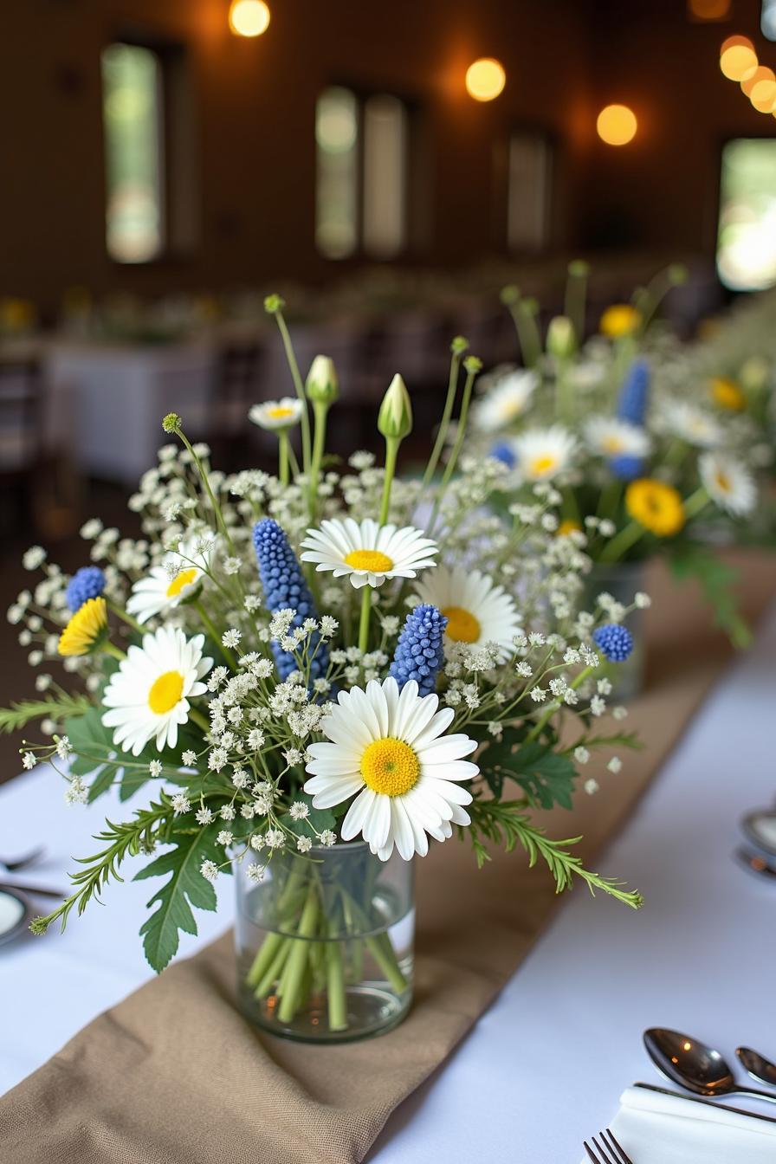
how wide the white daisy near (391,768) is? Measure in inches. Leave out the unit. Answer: 3.4
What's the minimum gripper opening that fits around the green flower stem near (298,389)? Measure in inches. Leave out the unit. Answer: 0.2
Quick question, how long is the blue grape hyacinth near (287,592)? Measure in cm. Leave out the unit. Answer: 8.4
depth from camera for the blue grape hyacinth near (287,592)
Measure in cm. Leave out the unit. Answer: 90.7
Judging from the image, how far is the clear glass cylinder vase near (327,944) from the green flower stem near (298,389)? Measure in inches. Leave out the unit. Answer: 12.1
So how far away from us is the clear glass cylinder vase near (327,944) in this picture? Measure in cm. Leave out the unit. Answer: 96.6
